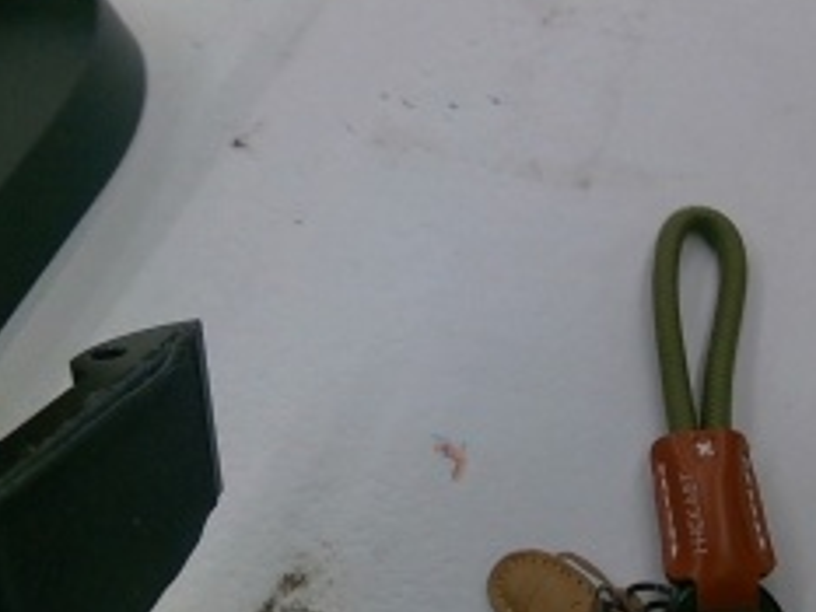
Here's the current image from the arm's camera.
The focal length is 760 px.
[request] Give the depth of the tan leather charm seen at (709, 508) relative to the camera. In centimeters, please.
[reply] Estimated at 16.5 cm.
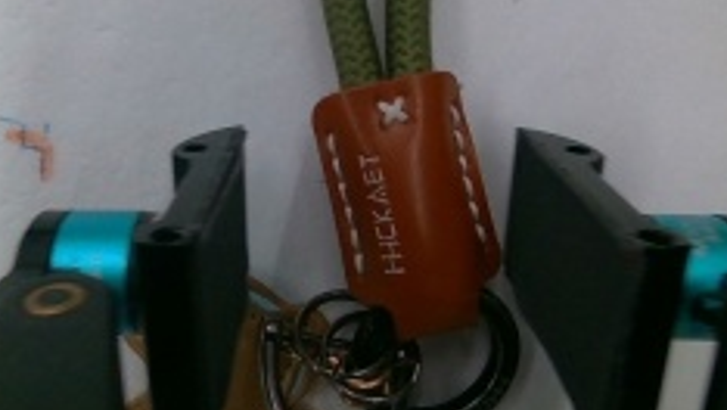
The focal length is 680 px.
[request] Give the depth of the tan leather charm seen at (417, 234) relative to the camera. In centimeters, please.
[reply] Estimated at 9.6 cm.
